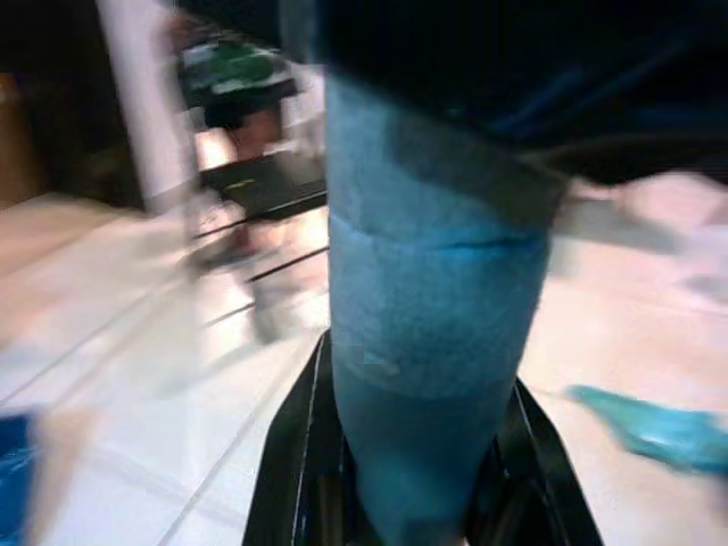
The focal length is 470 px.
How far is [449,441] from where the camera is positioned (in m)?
0.062

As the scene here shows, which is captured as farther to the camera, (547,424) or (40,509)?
(40,509)

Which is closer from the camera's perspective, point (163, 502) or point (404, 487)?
point (404, 487)

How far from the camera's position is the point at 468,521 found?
70mm

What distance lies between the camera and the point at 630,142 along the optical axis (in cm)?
8.5

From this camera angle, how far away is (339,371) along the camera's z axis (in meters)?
0.063

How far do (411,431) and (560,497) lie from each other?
0.069 ft

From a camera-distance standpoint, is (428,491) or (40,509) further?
(40,509)

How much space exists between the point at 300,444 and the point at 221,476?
99.1 centimetres

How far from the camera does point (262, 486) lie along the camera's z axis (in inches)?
2.57

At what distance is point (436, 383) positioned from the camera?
0.065 meters

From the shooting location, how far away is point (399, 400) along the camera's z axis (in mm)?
62

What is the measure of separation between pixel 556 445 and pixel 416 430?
2.5 cm

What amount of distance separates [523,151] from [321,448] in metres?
0.063

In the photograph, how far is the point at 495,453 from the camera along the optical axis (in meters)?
0.064

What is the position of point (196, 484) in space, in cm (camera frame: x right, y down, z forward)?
(-33.8, 41.9, 92.0)

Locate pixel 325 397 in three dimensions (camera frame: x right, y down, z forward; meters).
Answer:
(-0.006, 0.018, 0.069)
